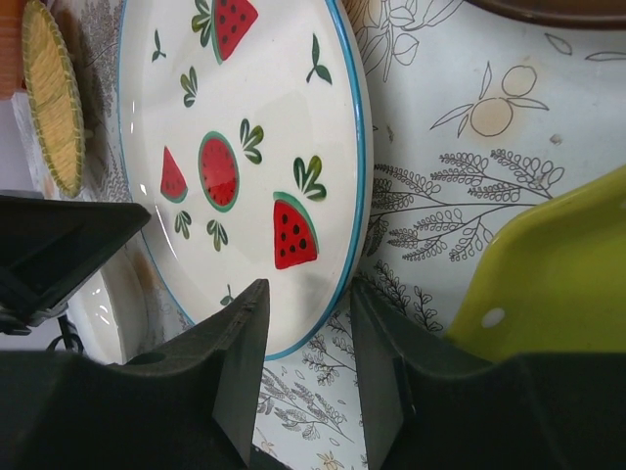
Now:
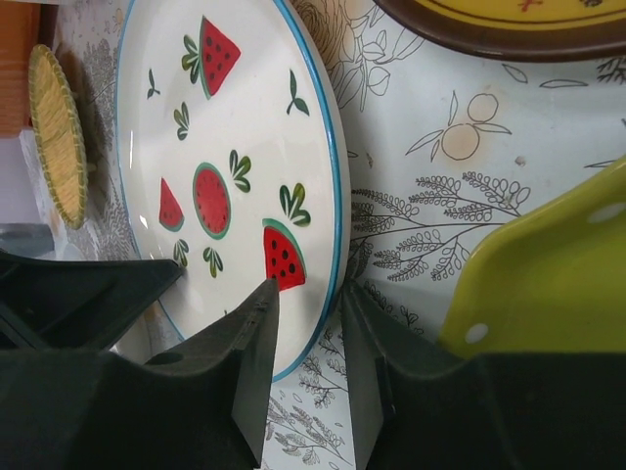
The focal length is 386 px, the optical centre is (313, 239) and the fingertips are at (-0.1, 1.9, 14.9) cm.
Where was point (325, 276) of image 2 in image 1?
[340, 254]
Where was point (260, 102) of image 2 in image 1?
[275, 68]
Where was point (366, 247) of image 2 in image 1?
[381, 224]
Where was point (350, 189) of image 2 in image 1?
[373, 164]
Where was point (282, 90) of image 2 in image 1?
[302, 56]
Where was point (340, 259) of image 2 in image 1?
[359, 239]
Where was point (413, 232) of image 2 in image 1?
[432, 211]
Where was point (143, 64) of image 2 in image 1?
[147, 24]
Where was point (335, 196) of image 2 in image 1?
[359, 171]
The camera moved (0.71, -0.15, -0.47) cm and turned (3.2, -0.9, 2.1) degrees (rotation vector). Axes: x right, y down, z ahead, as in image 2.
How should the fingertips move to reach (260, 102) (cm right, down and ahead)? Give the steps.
Match in image 1: (275, 68)
Lens distortion: small
With the camera's turn undone = (275, 68) rotated by (-3.2, 0.9, -2.1) degrees = (276, 95)
Parallax in x = 276 − 260 = 16 px
Pixels from centre = 276 − 313 = -37 px
Depth = (focal length × move right − pixels from centre × move ahead) / parallax = (386 × 0.71 − (-37) × (-0.47)) / 16 = (274.06 − 17.39) / 16 = 256.67 / 16 = 16.0 cm
Right of the camera = (x − centre x) × depth / focal length = (260 − 313) × 16.0 / 386 = -2.2 cm
Down from the camera = (y − centre y) × depth / focal length = (102 − 239) × 16.0 / 386 = -5.7 cm
From the fingertips = (right, down, depth) − fingertips = (-2.2, -5.7, 16.0) − (-0.1, 1.9, 14.9) = (-2.1, -7.6, 1.1) cm
If I closed now, would that point be between the fingertips? no
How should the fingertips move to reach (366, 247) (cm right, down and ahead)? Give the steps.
Match in image 1: (381, 224)
Lens distortion: small
With the camera's turn undone = (381, 224) rotated by (-3.2, 0.9, -2.1) degrees = (387, 243)
Parallax in x = 387 − 366 = 21 px
Pixels from centre = 387 − 313 = 74 px
Depth = (focal length × move right − pixels from centre × move ahead) / parallax = (386 × 0.71 − 74 × (-0.47)) / 21 = (274.06 − (-34.78)) / 21 = 308.84 / 21 = 14.7 cm
Right of the camera = (x − centre x) × depth / focal length = (366 − 313) × 14.7 / 386 = 2.0 cm
Down from the camera = (y − centre y) × depth / focal length = (247 − 239) × 14.7 / 386 = 0.3 cm
From the fingertips = (right, down, depth) − fingertips = (2.0, 0.3, 14.7) − (-0.1, 1.9, 14.9) = (2.1, -1.6, -0.2) cm
If I closed now, would that point be between the fingertips? maybe
